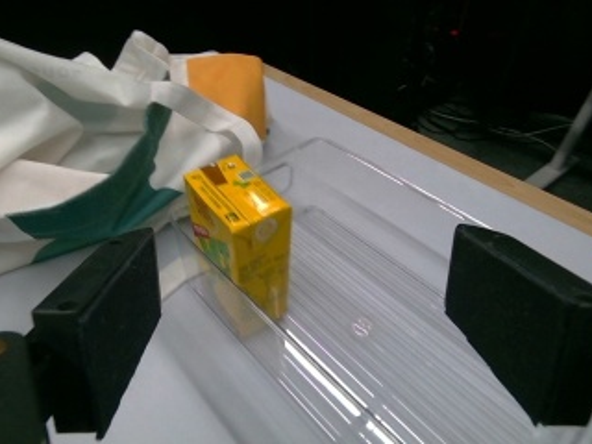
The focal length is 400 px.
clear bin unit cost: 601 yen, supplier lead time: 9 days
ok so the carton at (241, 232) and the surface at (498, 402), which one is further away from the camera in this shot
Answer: the surface at (498, 402)
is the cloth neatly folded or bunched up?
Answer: bunched up
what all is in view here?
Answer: A yellow drink carton, a clear plastic bin, a white, green and orange cloth, some cables and the black gripper fingers, around a white table.
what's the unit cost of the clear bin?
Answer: 601 yen
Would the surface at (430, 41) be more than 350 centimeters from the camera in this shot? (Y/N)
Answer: N
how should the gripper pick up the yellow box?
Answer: Grip it lightly by its opposite sides and lift it straight up so it clears the bin wall without being crushed.
